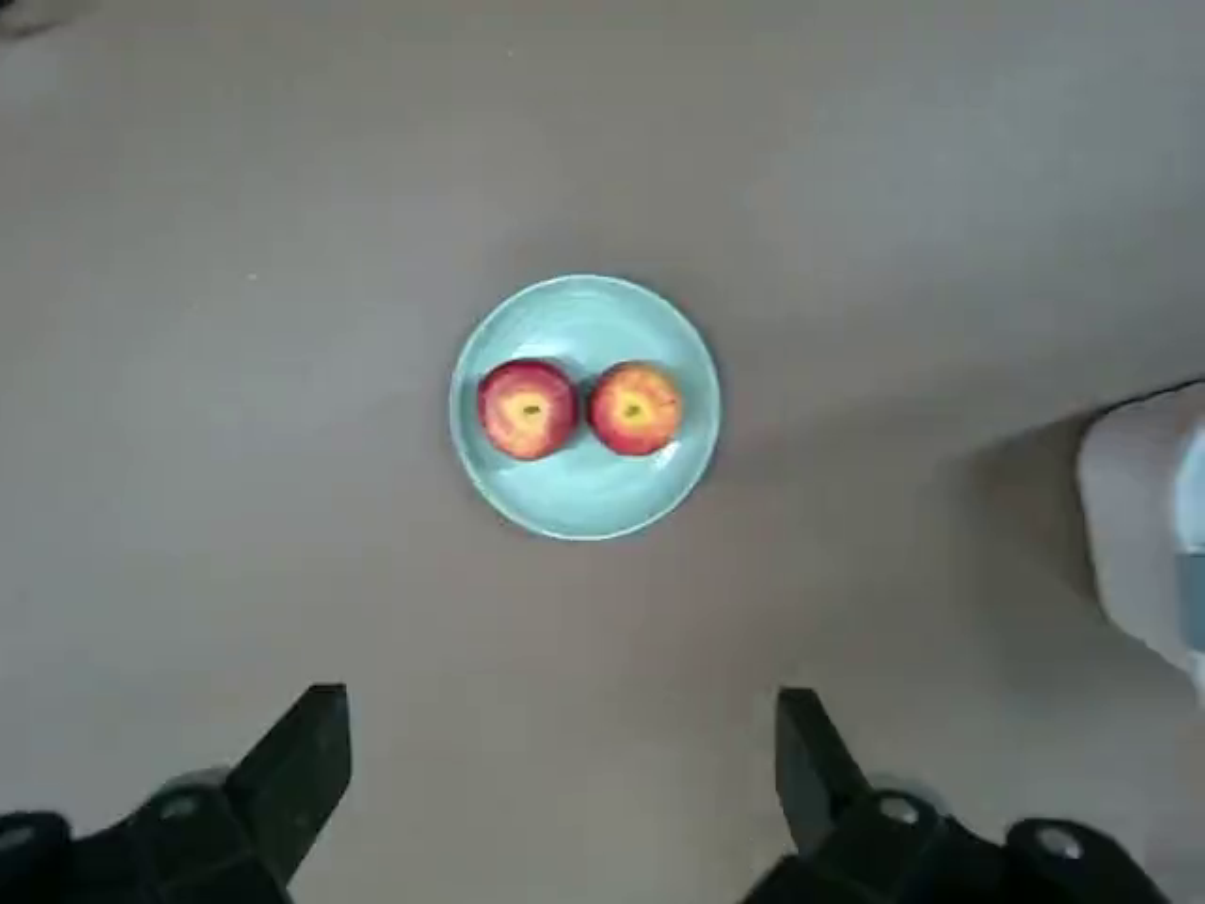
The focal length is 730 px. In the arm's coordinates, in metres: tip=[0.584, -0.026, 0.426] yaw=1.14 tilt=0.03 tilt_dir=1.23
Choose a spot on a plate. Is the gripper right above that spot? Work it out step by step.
Plate: pixel (588, 498)
Where the gripper would land: (588, 461)
Gap right in the picture ~ 0.000 m
Gap up in the picture ~ -0.029 m
Picture right, in the arm's axes = (cos(yaw), sin(yaw)) = (cos(1.14), sin(1.14)) = (0.418, 0.909)
Picture up, in the arm's axes = (-sin(yaw), cos(yaw)) = (-0.909, 0.418)
Move = gap right * picture right + gap up * picture up = 0.000 * (0.418, 0.909) + (-0.029) * (-0.909, 0.418) = (0.026, -0.012) m
Target = tip + move = (0.584, -0.026) + (0.026, -0.012) = (0.610, -0.038) m
Length of the move = sqrt(0.026**2 + (-0.012)**2) = 0.029 m
Lined up (within 0.02 m)? 0.029 >= 0.02, so no
